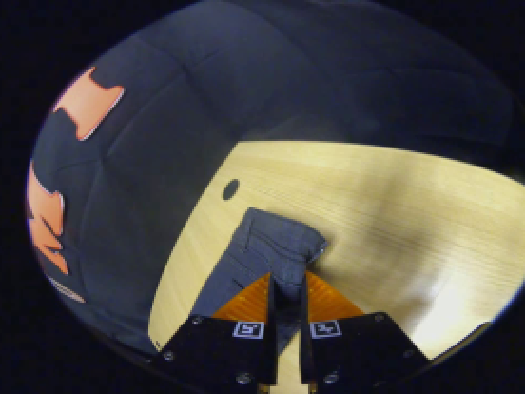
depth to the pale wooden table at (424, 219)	0.103 m
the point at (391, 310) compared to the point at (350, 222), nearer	the point at (391, 310)
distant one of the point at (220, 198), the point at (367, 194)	the point at (220, 198)
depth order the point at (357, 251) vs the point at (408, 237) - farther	the point at (357, 251)
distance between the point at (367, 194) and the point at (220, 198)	0.311 m
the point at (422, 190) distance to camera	0.116 m
